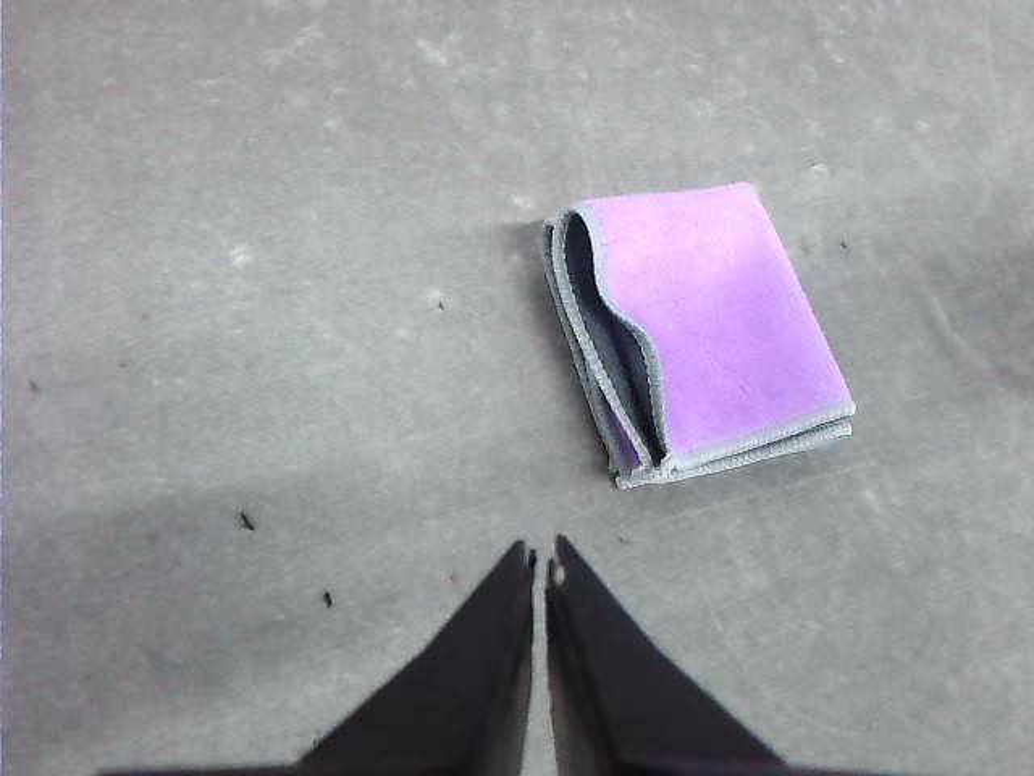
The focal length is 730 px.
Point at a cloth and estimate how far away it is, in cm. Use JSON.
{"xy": [708, 372], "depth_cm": 31.3}
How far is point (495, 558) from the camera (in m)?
0.274
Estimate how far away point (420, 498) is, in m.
0.276
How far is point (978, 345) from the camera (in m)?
0.382
